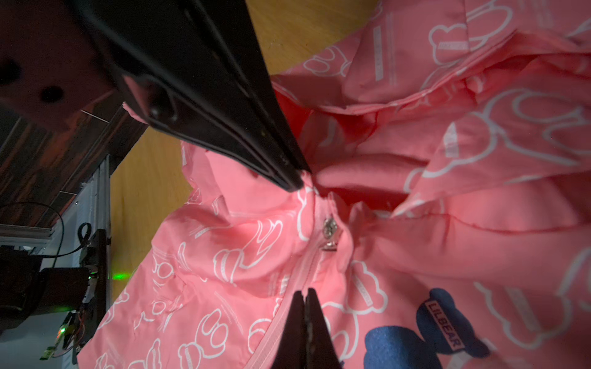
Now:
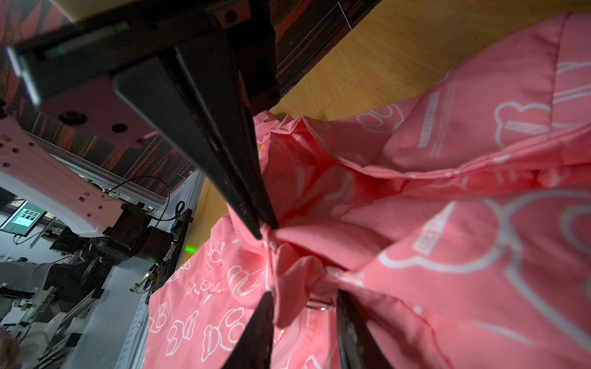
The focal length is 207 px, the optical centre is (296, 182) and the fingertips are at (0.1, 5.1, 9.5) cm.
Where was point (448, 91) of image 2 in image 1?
[387, 23]
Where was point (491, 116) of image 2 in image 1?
[426, 40]
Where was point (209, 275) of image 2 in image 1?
[162, 294]
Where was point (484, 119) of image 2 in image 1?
[421, 44]
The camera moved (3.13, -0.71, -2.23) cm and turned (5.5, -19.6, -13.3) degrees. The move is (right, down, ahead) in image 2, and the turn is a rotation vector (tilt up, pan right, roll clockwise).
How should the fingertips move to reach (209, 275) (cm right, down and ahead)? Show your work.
Same point in image 1: (162, 294)
Lens distortion: small, but non-square pixels can throw off triangulation
Depth by eye: about 29.9 cm
Right of the camera: about -12.6 cm
Down from the camera: about 12.5 cm
Offset = (right, down, depth) - fingertips = (-12.6, 12.5, 29.9) - (0.1, 5.1, 9.5) = (-12.7, 7.4, 20.4) cm
Would the fingertips close on that exact spot? no
